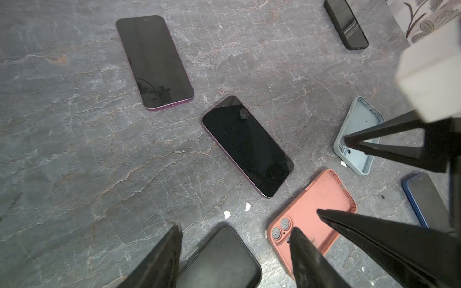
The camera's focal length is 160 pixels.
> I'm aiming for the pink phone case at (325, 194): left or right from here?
Right
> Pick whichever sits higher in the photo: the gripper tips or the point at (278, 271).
The gripper tips
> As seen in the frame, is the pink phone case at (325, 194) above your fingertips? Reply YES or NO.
YES
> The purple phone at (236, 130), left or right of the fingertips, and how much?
Right by 3 millimeters
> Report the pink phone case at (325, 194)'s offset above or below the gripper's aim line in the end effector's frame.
Down by 95 millimeters
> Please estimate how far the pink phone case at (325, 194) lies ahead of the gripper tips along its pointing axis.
129 millimeters
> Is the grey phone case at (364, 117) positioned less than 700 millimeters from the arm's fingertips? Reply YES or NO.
YES
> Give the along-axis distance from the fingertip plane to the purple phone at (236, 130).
160 millimeters
